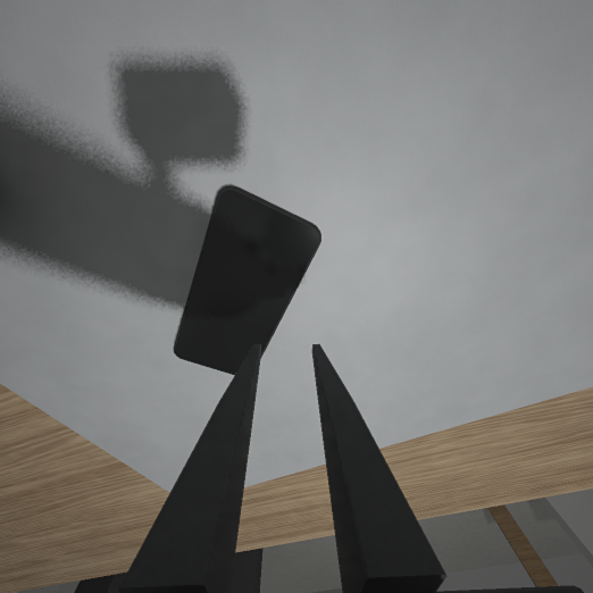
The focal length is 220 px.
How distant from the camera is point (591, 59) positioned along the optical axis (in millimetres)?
113

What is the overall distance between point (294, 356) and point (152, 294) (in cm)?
12.4

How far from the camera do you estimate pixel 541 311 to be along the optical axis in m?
0.185

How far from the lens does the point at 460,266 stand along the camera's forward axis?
16.4 centimetres

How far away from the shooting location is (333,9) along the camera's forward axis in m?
0.102

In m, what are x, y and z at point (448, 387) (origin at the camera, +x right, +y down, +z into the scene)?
(0.150, 0.090, 0.224)

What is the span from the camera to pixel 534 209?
5.79 inches

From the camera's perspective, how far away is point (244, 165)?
0.129 meters

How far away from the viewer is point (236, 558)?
5.819ft

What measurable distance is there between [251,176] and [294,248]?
0.164 ft

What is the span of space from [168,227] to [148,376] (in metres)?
0.143

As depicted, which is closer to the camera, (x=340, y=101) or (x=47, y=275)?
(x=340, y=101)

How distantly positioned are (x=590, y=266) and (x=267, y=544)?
577mm

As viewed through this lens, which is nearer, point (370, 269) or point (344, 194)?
point (344, 194)

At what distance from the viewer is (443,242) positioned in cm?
15.5

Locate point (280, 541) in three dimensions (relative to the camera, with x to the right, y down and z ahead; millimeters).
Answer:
(-29, 420, 391)

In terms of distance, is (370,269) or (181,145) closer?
(181,145)
